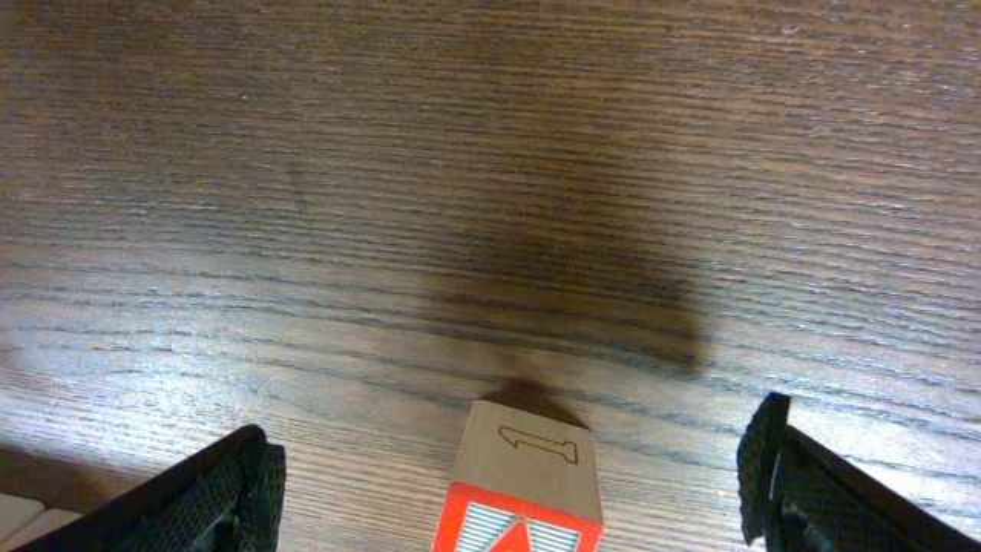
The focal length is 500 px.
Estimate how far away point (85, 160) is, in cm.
11.8
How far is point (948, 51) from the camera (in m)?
0.090
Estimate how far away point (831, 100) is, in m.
0.095
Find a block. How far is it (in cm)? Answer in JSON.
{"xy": [523, 506], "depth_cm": 9.4}
